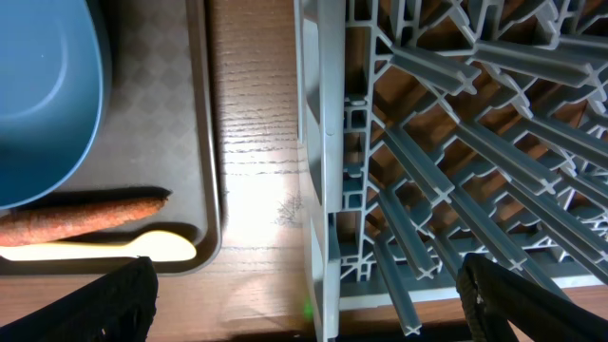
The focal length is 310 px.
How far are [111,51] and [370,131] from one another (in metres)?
0.175

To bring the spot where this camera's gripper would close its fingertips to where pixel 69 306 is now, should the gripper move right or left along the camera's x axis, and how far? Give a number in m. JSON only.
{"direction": "left", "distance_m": 0.048}

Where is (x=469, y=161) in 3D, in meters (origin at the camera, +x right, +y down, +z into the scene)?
(0.131, -0.007, 0.239)

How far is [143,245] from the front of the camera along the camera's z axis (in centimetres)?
25.4

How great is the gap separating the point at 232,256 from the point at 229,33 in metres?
0.190

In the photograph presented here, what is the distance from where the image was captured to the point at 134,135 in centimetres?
21.8

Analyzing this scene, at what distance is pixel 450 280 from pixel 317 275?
15.1 centimetres

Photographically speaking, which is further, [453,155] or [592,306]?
[592,306]

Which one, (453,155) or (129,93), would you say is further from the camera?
(453,155)

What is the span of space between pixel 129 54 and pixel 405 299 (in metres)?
0.244

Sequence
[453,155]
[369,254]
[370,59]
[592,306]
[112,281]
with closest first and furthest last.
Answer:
1. [112,281]
2. [370,59]
3. [453,155]
4. [369,254]
5. [592,306]

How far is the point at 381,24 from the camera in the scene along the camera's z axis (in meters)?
0.184

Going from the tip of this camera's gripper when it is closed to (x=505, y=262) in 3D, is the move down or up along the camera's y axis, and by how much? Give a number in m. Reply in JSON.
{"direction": "down", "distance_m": 0.020}

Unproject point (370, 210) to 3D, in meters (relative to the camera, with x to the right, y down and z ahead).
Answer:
(0.058, 0.034, 0.258)

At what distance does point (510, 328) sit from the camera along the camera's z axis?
0.081m

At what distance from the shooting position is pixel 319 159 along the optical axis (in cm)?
16.5

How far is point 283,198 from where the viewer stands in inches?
10.10

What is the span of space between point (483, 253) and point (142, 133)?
0.967ft

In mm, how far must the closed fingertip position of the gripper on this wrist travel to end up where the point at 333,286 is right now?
75

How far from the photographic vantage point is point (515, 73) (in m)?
0.197

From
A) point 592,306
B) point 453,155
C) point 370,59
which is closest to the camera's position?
point 370,59

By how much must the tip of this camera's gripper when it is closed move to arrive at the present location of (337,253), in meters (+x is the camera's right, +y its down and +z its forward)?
(0.019, 0.007, 0.061)

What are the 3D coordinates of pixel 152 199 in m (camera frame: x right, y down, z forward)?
(-0.114, 0.023, 0.235)

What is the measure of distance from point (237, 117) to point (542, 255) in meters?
0.312

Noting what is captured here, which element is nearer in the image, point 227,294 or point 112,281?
point 112,281

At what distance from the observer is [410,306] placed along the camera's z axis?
21.0 cm

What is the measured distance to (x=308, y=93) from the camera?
0.151m
